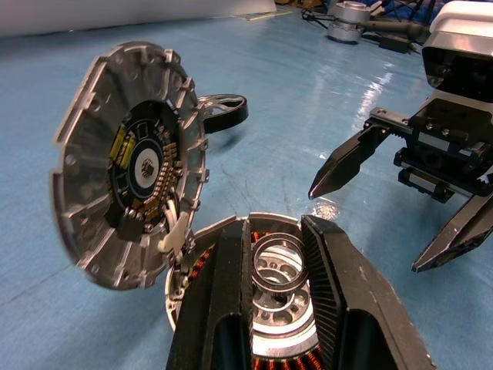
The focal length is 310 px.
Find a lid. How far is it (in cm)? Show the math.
Pixel: (129, 177)
Opposite edges: (129, 42), (129, 288)
Size in the image = 288 - 42 = 246 px
Physical size: about 8.5 cm
Distance = focal length * physical size / size in the image = 310 * 8.5 / 246 = 10.7 cm
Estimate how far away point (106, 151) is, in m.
0.095
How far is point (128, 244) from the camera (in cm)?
11.1
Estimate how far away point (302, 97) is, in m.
0.409
